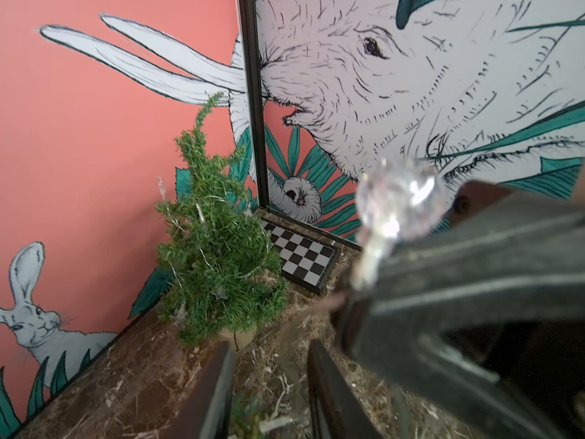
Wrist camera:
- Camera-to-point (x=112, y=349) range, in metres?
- 0.523 m
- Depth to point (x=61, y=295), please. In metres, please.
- 0.439 m
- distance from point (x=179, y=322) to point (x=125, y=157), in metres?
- 0.339 m
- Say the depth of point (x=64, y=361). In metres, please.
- 0.478 m
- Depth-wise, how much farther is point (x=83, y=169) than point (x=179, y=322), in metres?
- 0.064 m
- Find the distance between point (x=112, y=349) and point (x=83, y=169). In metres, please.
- 0.378 m
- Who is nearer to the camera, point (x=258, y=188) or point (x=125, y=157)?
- point (x=125, y=157)
